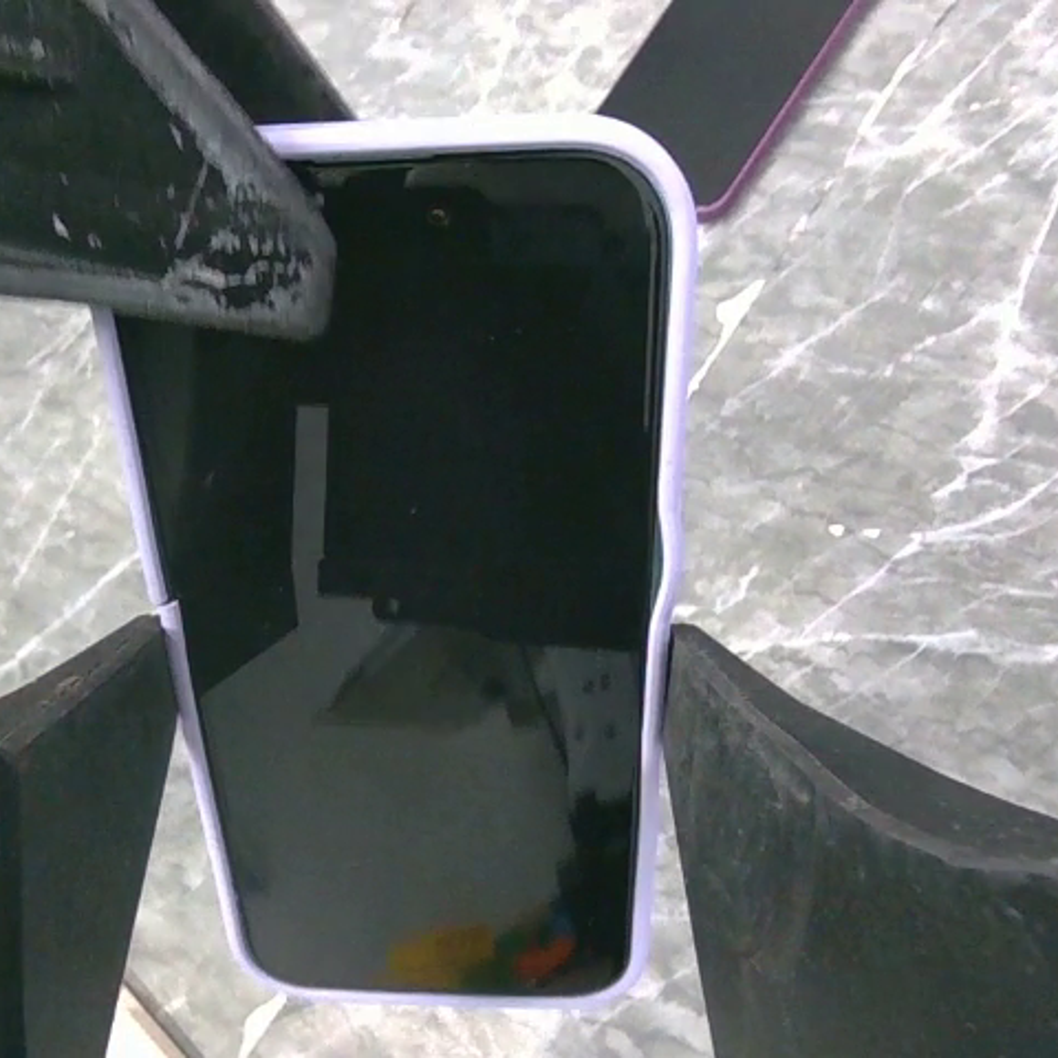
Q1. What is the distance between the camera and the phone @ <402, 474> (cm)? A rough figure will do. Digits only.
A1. 13

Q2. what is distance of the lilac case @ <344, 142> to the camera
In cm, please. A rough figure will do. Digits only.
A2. 11

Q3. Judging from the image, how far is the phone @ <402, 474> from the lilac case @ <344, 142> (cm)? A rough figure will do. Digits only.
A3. 4

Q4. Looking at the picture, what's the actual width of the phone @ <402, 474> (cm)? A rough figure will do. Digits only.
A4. 7

